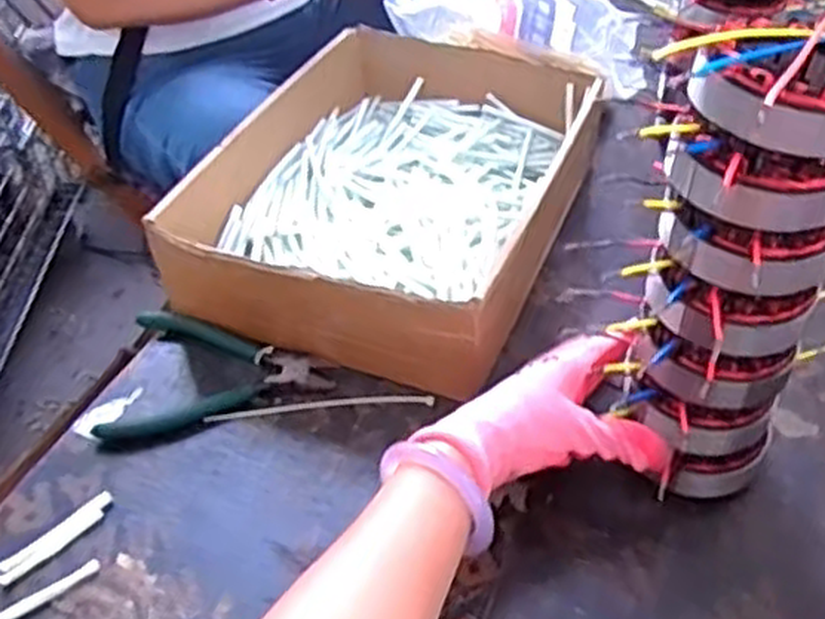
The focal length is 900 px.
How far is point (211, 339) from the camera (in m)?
0.593
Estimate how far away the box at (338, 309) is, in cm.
70.0
